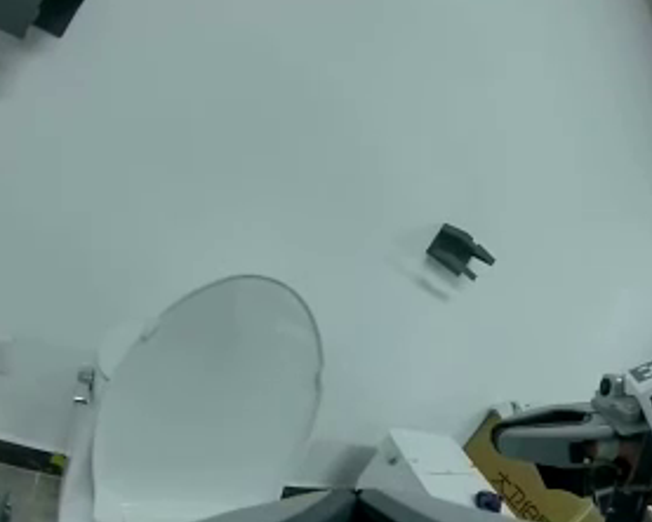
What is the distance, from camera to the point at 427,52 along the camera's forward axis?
2.764 ft

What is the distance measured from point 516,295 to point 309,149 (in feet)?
3.25

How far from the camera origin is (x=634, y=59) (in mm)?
1166

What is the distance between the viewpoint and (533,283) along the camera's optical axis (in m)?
1.30

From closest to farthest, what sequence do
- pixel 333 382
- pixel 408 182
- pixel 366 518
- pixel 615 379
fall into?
pixel 366 518 < pixel 615 379 < pixel 408 182 < pixel 333 382

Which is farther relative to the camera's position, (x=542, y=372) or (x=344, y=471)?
(x=542, y=372)

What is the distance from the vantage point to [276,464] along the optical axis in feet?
2.04

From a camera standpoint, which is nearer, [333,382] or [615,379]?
[615,379]

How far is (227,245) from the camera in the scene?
0.81m

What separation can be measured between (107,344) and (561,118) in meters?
1.46

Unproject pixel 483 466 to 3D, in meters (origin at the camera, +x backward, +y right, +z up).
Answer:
(-1.404, 0.746, -0.966)

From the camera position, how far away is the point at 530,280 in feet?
4.25

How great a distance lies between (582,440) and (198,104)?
0.81 metres

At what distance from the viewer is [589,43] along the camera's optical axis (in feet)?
3.41

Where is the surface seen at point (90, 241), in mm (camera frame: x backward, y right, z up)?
(-691, -494, 54)

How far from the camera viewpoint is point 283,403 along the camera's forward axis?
61.3cm

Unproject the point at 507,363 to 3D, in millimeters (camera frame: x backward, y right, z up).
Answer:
(-1413, 807, -442)

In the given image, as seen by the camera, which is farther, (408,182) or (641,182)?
(641,182)

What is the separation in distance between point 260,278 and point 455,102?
0.75 m

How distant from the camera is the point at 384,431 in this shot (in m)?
1.24

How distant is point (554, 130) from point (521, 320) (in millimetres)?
766

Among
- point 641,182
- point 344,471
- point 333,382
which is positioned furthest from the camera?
point 641,182

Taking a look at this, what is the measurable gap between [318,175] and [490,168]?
1.848 feet
